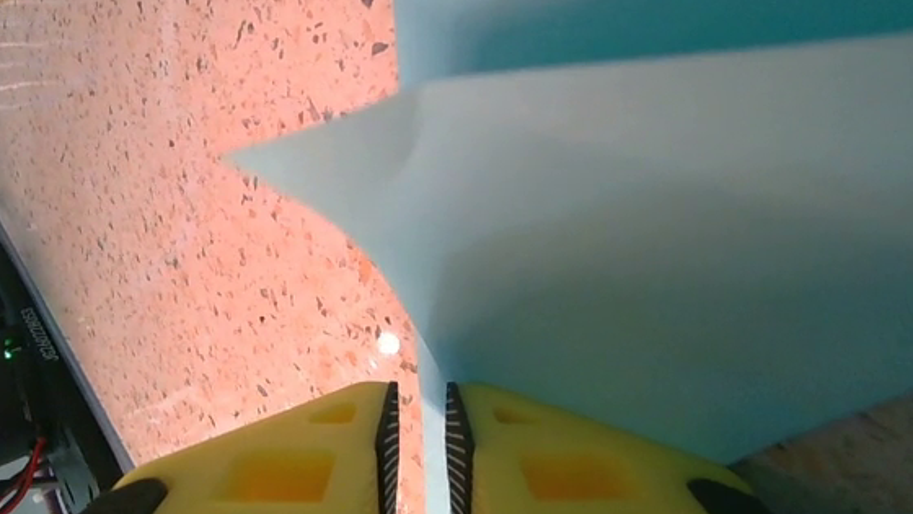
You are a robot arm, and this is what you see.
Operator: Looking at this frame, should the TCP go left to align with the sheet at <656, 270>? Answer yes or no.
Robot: No
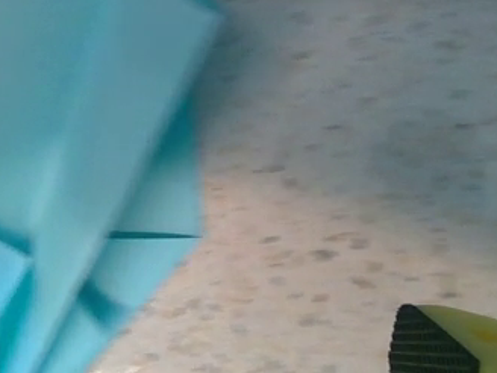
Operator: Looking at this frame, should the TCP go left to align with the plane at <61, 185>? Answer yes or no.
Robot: Yes
